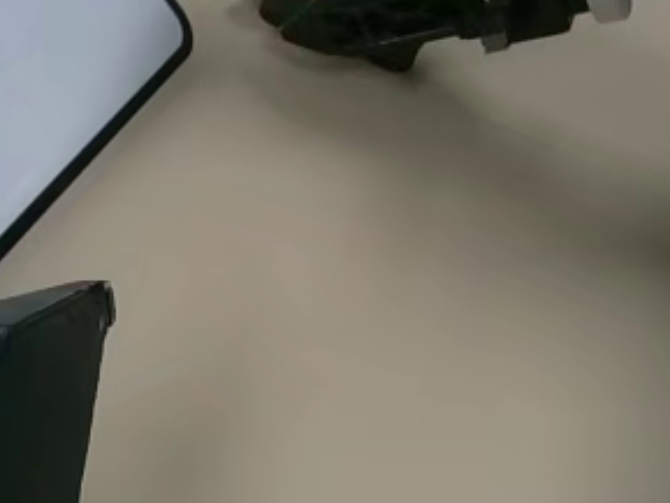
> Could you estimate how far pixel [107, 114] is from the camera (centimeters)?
Around 29.5 cm.
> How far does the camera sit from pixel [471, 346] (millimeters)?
Around 284 mm.
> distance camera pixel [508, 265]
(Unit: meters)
Around 0.313 m.
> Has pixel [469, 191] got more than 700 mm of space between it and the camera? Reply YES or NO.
NO.
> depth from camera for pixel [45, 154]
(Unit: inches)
Around 10.6 in.
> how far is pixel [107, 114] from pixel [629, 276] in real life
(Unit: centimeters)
Around 18.7 cm.
